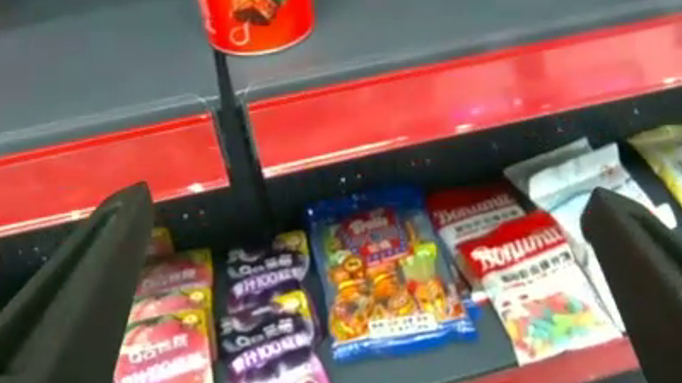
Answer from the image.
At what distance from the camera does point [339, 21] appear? Its depth is about 341 millimeters.
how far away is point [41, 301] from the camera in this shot Point [41, 301] sits about 88 millimeters away.
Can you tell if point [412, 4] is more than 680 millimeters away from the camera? nope
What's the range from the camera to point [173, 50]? The camera is 336 millimeters from point [173, 50].
